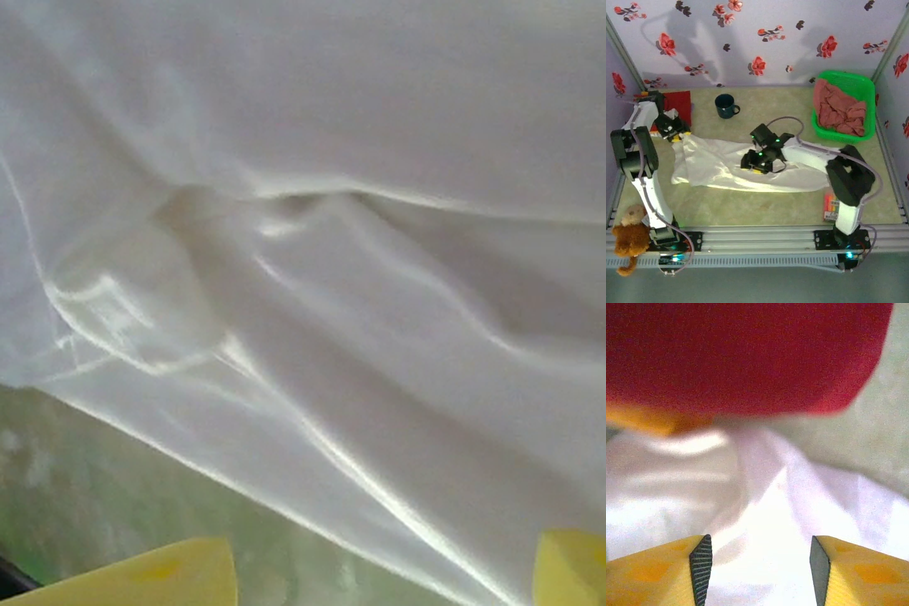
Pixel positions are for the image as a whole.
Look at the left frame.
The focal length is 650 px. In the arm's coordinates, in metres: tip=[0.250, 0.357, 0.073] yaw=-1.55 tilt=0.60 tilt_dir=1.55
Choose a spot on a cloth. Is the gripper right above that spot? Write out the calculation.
Cloth: at (469, 243)
Going straight down, the gripper lands at: (536, 388)
Error right in the picture ≈ -0.016 m
Error up in the picture ≈ 0.030 m
Picture right, in the arm's axes = (cos(yaw), sin(yaw)) = (cos(-1.55), sin(-1.55)) = (0.021, -1.000)
Picture up, in the arm's axes = (-sin(yaw), cos(yaw)) = (1.000, 0.021)
Move = error right * picture right + error up * picture up = -0.016 * (0.021, -1.000) + 0.030 * (1.000, 0.021) = (0.030, 0.017) m
New position = tip + move = (0.250, 0.357) + (0.030, 0.017) = (0.280, 0.374) m
Distance to move = sqrt(0.030^2 + 0.017^2) = 0.034 m
Lined up (within 0.02 m)? 0.034 >= 0.02, so no
